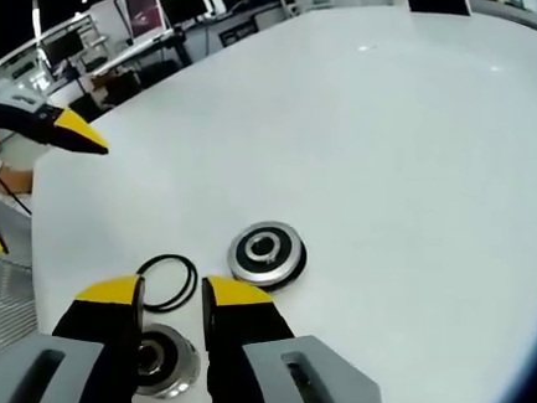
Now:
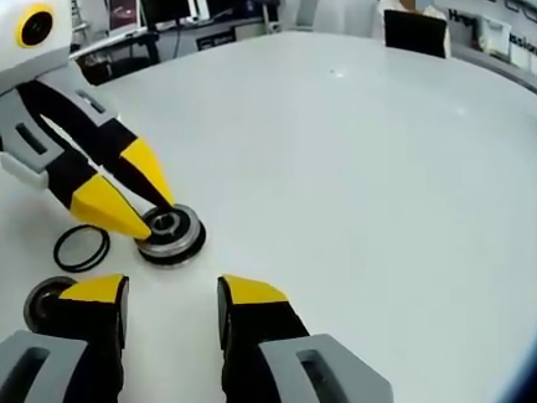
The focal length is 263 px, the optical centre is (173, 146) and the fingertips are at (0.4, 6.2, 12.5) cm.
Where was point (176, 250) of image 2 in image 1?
[281, 277]
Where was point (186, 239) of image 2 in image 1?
[289, 264]
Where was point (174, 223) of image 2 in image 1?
[274, 247]
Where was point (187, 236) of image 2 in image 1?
[290, 259]
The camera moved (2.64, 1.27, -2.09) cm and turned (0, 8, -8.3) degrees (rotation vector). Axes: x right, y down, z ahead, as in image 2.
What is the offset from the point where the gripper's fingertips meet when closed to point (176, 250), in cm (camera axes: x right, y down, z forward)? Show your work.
In image 1: (281, 277)
Lens distortion: too large to triangulate
Depth by eye ≈ 14.0 cm
Right of the camera ≈ 0.2 cm
Down from the camera ≈ 5.9 cm
From the fingertips = (right, down, depth) - fingertips = (0.2, 5.9, 14.0) - (0.4, 6.2, 12.5) = (-0.2, -0.3, 1.5) cm
Would closing now pinch that exact spot? maybe
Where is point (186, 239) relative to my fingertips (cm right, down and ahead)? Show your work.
In image 1: (289, 264)
Lens distortion: too large to triangulate
Depth by eye ≈ 14.3 cm
Right of the camera ≈ 0.8 cm
Down from the camera ≈ 5.3 cm
From the fingertips = (right, down, depth) - fingertips = (0.8, 5.3, 14.3) - (0.4, 6.2, 12.5) = (0.4, -0.9, 1.8) cm
Would closing now pinch that exact spot? no
